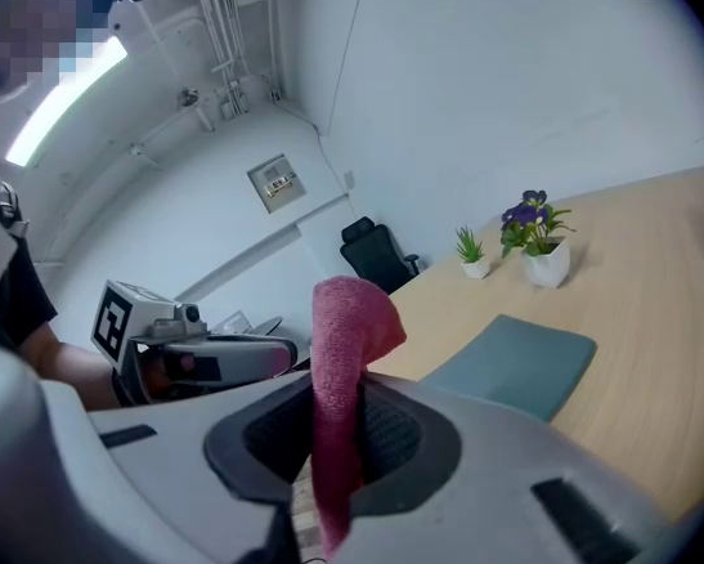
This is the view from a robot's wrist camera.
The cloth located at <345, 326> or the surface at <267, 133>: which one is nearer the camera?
The cloth located at <345, 326>
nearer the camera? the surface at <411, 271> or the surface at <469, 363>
The surface at <469, 363>
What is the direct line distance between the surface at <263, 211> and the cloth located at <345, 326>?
2.23 m
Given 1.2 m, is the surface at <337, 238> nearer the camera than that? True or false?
False
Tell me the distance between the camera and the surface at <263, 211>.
1.93 m
